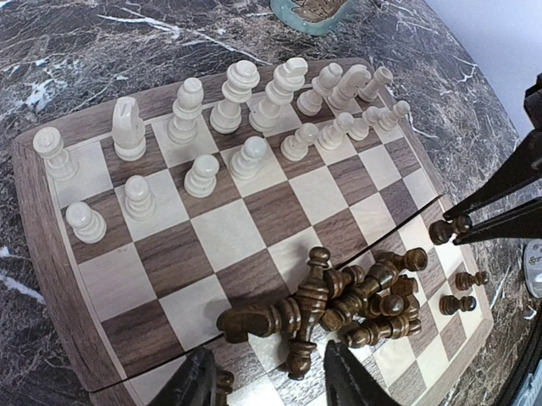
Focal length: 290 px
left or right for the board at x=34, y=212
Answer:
left
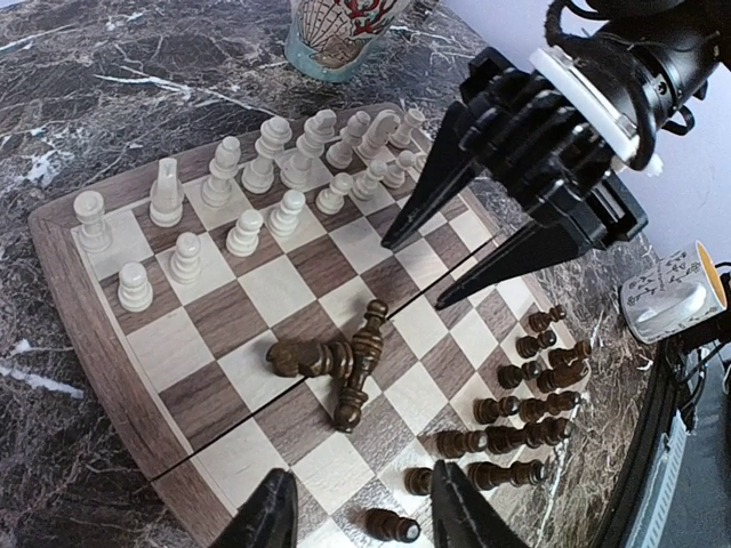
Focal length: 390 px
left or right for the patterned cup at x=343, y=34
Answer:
left
